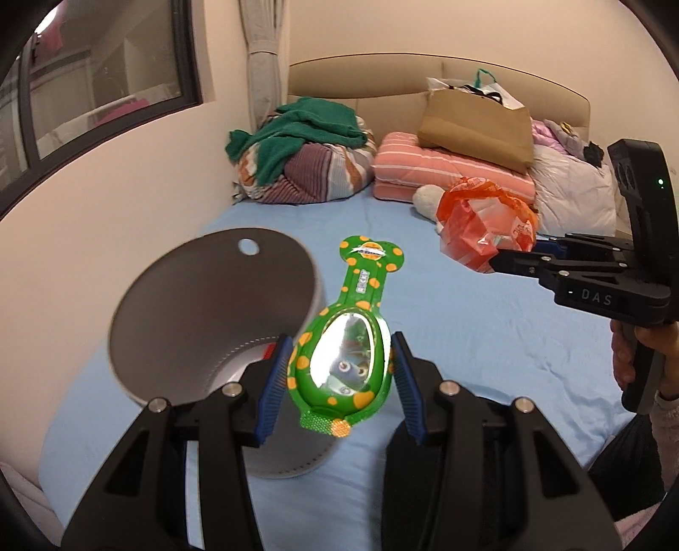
nearer item, the green orange-spotted plastic blister pack at column 344, row 352 vs the grey cylindrical trash bin at column 170, row 322: the green orange-spotted plastic blister pack
nearer item, point column 166, row 328 vs point column 241, row 303: point column 166, row 328
nearer item, point column 433, row 104 vs point column 284, row 55: point column 433, row 104
